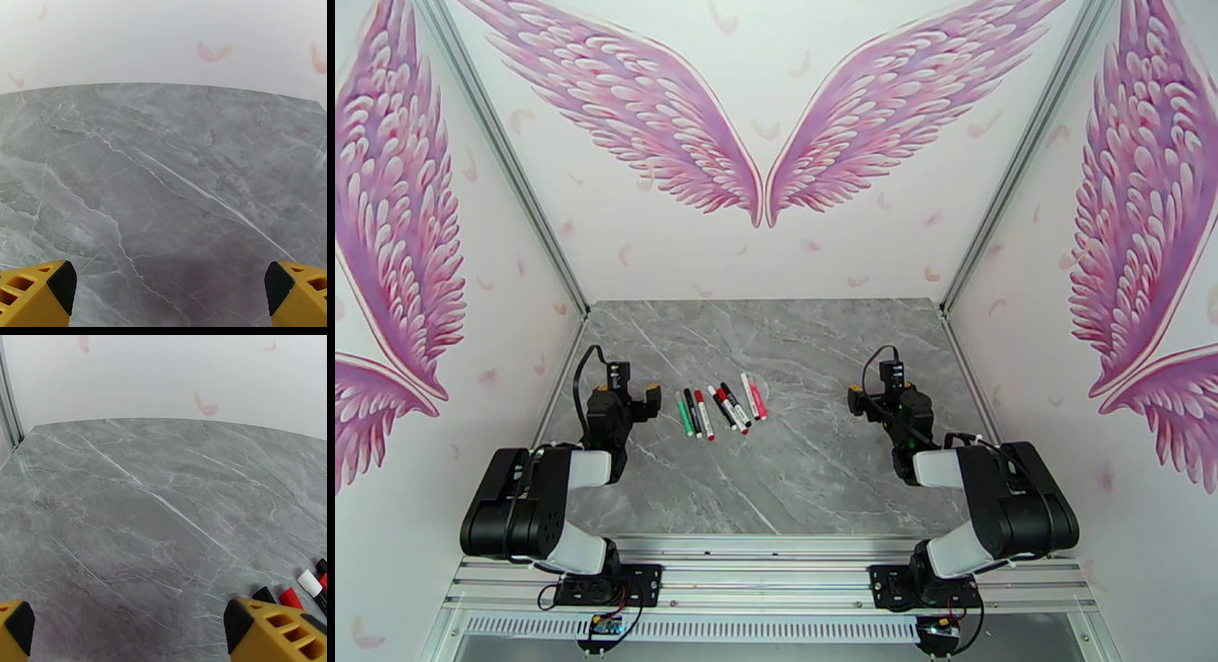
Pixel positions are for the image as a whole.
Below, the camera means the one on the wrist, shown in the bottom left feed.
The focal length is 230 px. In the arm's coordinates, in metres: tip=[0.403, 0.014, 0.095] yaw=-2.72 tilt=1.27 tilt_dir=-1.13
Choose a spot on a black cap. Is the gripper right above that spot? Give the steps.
Black cap: at (264, 595)
Where the gripper would land: (137, 645)
Error right in the image ≈ 0.113 m
Error up in the image ≈ 0.027 m
Image right, in the arm's axes = (cos(yaw), sin(yaw)) = (cos(-2.72), sin(-2.72)) = (-0.912, -0.409)
Image up, in the arm's axes = (-sin(yaw), cos(yaw)) = (0.409, -0.912)
Move = error right · image right + error up · image up = 0.113 · (-0.912, -0.409) + 0.027 · (0.409, -0.912) = (-0.092, -0.071) m
Goal = tip + move = (0.403, 0.014) + (-0.092, -0.071) = (0.311, -0.057) m
Length of the move = √((-0.092)² + (-0.071)²) = 0.116 m
Lined up (within 0.02 m)? 0.116 ≥ 0.02, so no
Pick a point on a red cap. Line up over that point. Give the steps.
Red cap: at (291, 597)
Where the gripper would land: (137, 645)
Error right in the image ≈ 0.143 m
Error up in the image ≈ 0.017 m
Image right, in the arm's axes = (cos(yaw), sin(yaw)) = (cos(-2.72), sin(-2.72)) = (-0.912, -0.409)
Image up, in the arm's axes = (-sin(yaw), cos(yaw)) = (0.409, -0.912)
Move = error right · image right + error up · image up = 0.143 · (-0.912, -0.409) + 0.017 · (0.409, -0.912) = (-0.123, -0.074) m
Goal = tip + move = (0.403, 0.014) + (-0.123, -0.074) = (0.280, -0.060) m
Length of the move = √((-0.123)² + (-0.074)²) = 0.144 m
Lined up before the move (within 0.02 m)? 0.144 ≥ 0.02, so no
